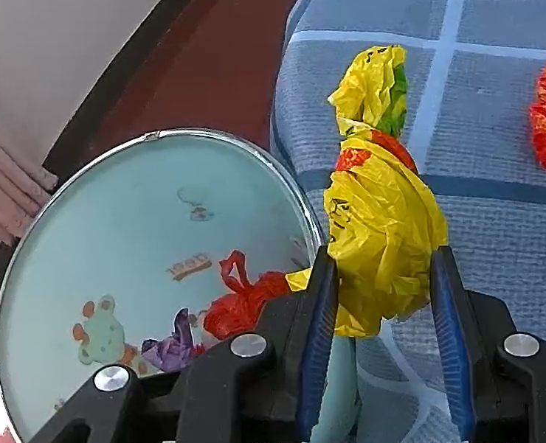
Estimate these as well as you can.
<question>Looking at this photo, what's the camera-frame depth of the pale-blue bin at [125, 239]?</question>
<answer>around 335 mm</answer>
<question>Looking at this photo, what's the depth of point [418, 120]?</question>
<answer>around 210 mm</answer>
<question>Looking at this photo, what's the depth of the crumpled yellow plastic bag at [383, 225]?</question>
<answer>around 117 mm</answer>
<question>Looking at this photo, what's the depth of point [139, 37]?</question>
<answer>around 1440 mm</answer>
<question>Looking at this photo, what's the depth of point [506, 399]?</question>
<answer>around 67 mm</answer>
